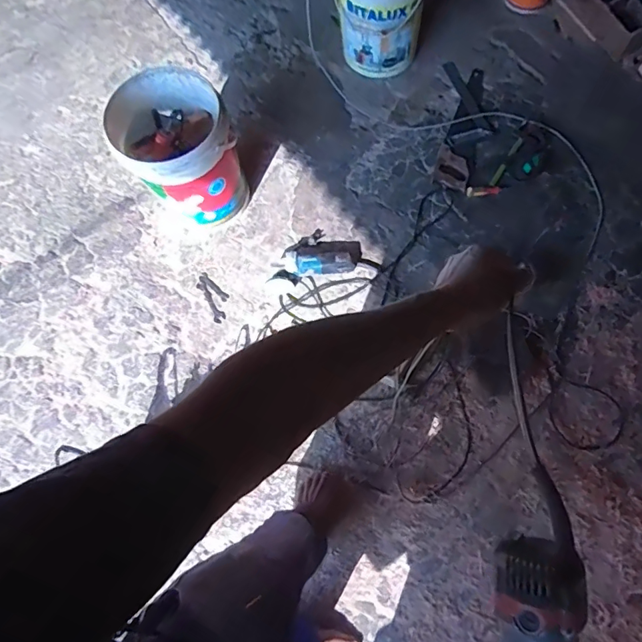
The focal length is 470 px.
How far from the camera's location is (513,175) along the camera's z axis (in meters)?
1.528

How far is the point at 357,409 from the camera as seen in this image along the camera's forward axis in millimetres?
1317

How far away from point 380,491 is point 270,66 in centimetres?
152.5

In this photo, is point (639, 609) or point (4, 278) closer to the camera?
point (639, 609)

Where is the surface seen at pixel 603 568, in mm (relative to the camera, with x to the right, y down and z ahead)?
(718, 629, 1098)

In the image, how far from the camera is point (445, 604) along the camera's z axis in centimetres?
113.6

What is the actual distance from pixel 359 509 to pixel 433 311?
0.971 meters

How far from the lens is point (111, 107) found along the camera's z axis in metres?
1.337

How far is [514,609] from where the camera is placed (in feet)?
1.179

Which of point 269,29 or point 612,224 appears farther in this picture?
point 269,29

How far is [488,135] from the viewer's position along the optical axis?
1596mm

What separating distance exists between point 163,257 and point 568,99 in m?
1.486

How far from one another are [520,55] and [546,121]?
12.47 inches

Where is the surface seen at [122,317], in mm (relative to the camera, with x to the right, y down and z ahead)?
(-603, -6, 1513)

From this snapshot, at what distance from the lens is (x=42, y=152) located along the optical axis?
175.8 centimetres

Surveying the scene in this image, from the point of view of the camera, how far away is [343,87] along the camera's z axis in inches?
67.85

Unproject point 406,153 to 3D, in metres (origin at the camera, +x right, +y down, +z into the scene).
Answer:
(0.301, -0.568, 1.621)

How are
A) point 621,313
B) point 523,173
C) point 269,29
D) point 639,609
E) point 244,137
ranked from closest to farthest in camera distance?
point 639,609
point 621,313
point 523,173
point 244,137
point 269,29

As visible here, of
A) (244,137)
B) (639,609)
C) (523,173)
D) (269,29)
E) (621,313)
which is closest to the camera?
(639,609)

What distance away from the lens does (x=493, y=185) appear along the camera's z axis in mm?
1516

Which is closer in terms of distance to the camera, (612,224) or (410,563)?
(410,563)

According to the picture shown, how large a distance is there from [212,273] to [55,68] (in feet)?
3.419

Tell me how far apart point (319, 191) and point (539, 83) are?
2.930 ft
